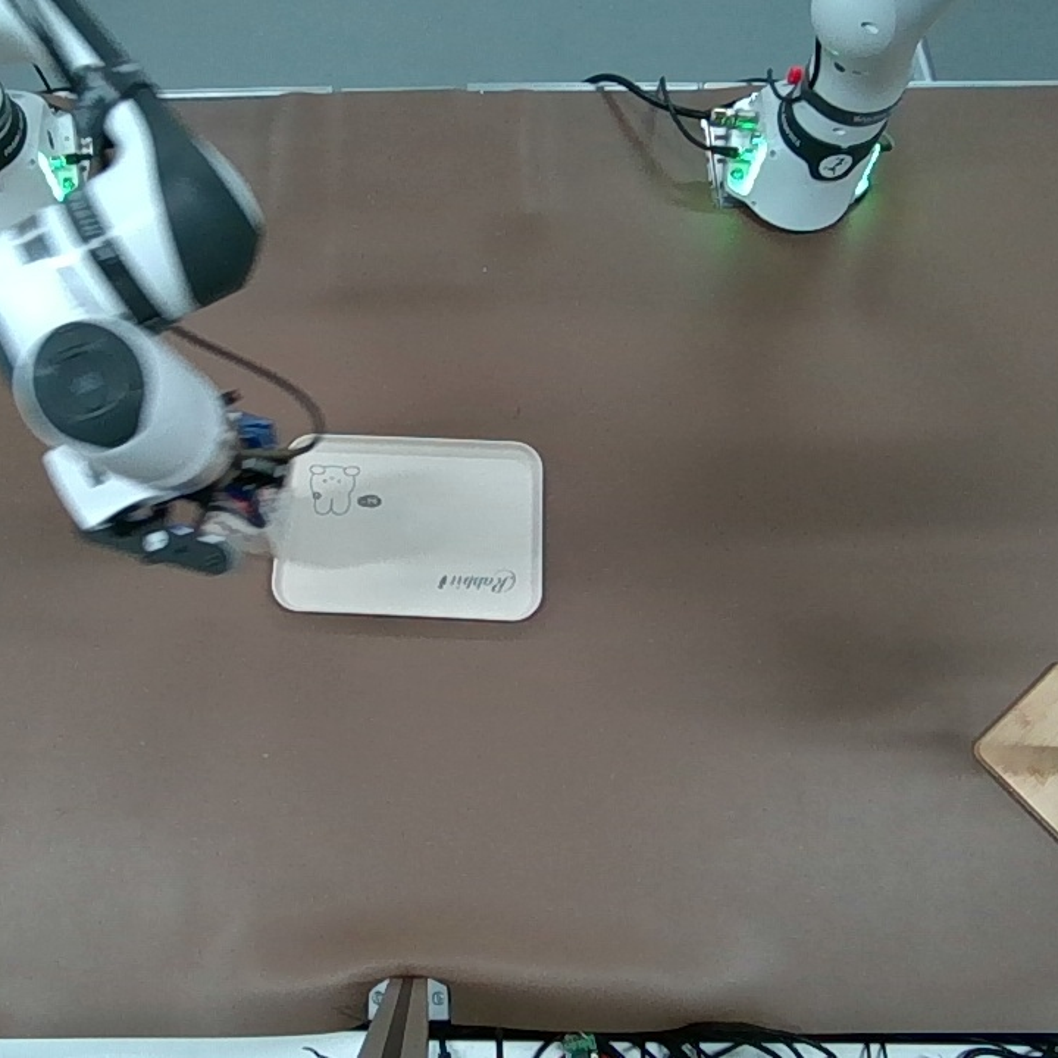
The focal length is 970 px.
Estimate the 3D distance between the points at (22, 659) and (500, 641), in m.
0.54
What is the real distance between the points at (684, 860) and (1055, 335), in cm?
81.3
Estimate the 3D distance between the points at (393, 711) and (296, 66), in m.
1.90
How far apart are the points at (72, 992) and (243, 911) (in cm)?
18.2
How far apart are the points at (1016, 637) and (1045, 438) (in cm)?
25.9
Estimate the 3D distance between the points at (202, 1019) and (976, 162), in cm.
142.3
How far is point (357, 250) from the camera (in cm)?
125.6
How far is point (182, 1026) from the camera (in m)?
0.95
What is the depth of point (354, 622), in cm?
109.7
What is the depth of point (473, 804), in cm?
102.1
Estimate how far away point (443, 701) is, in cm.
106.1
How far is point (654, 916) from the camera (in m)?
0.98
